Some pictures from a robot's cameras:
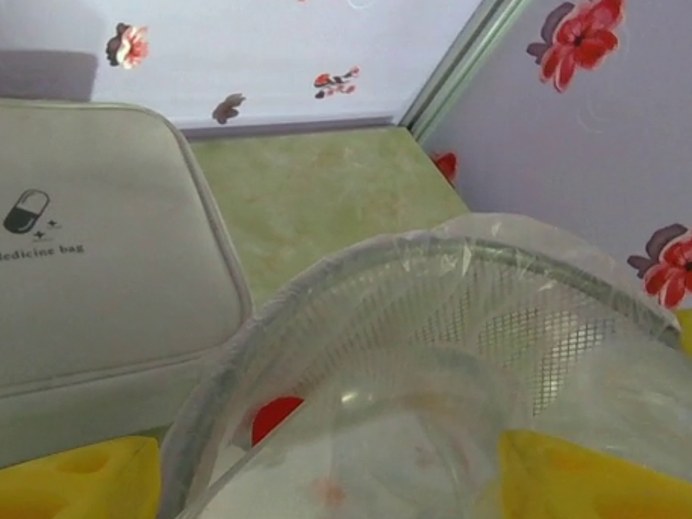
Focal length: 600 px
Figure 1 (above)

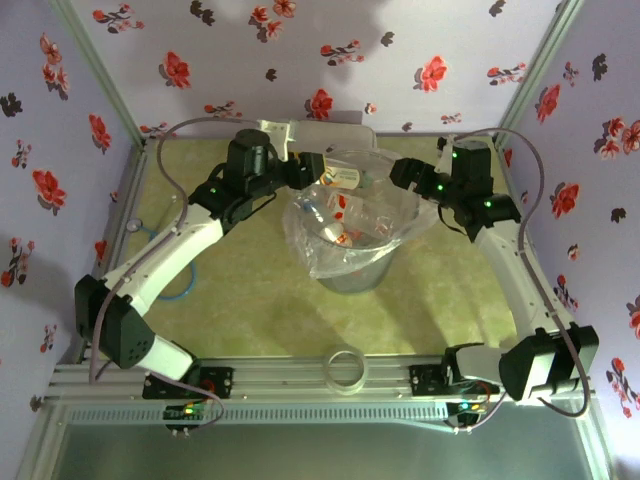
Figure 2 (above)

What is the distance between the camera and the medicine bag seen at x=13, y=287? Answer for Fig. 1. Roughly 324 mm from the viewpoint.
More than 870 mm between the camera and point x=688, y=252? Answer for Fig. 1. No
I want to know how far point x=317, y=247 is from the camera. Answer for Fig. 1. Depth: 593 mm.
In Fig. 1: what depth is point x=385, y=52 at Maybe 696 mm.
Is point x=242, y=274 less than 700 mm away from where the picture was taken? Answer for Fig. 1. Yes
